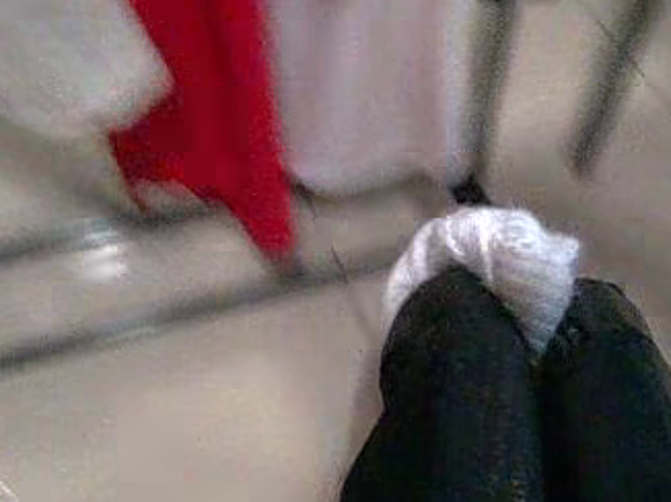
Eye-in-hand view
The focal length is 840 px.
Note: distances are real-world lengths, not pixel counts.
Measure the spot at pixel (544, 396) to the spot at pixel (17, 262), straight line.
Approx. 0.941m.
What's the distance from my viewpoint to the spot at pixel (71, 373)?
Approx. 0.872m.
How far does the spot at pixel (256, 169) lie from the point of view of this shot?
Approx. 0.750m.
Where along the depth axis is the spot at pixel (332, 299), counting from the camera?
Approx. 0.904m.
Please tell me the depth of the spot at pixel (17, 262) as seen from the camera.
Approx. 0.947m.
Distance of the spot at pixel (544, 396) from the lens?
Approx. 0.075m.
